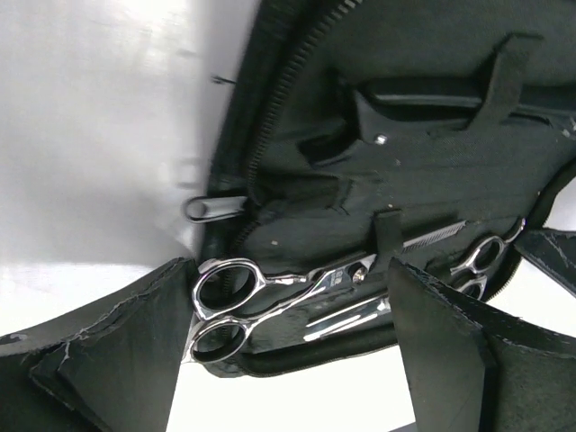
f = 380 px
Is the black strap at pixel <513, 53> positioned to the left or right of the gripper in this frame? Right.
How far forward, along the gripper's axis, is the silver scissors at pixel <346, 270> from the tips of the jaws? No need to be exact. ~0.02 meters.
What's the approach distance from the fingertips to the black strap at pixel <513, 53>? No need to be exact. ~0.05 meters.
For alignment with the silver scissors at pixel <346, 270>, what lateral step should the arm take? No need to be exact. 0.03 meters right.
